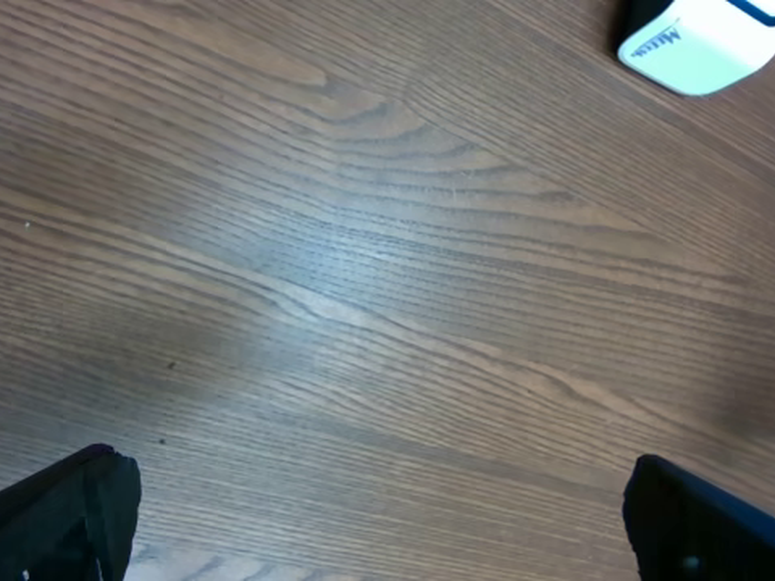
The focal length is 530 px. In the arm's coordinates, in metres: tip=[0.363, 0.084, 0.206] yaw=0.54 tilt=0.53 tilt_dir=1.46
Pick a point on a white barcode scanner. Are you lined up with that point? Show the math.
White barcode scanner: at (701, 42)
Going straight down, the gripper lands at: (246, 335)
Offset right in the image ≈ 0.275 m
Offset up in the image ≈ 0.186 m
Image right, in the arm's axes = (cos(yaw), sin(yaw)) = (cos(0.54), sin(0.54)) = (0.858, 0.514)
Image up, in the arm's axes = (-sin(yaw), cos(yaw)) = (-0.514, 0.858)
Move = offset right × image right + offset up × image up = 0.275 × (0.858, 0.514) + 0.186 × (-0.514, 0.858) = (0.140, 0.301) m
Goal = tip + move = (0.363, 0.084) + (0.140, 0.301) = (0.503, 0.385) m
Distance to move = √(0.140² + 0.301²) = 0.332 m
Lined up (within 0.02 m)? 0.332 ≥ 0.02, so no
